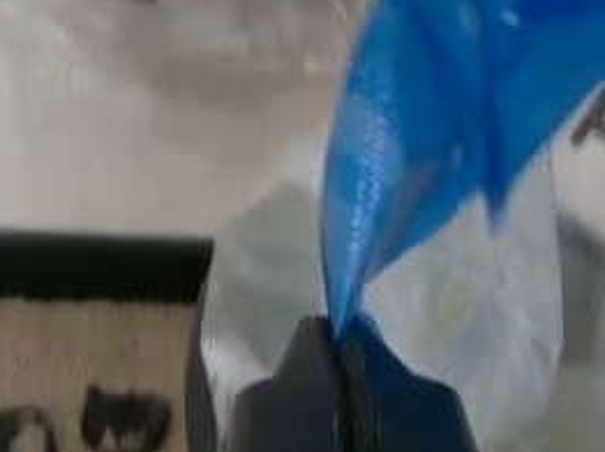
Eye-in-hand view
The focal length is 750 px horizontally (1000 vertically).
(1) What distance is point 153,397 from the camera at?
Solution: 57.2 cm.
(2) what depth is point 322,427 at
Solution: 10.9 cm.
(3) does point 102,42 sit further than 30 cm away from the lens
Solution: Yes.
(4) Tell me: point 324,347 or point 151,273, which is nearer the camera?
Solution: Point 324,347.
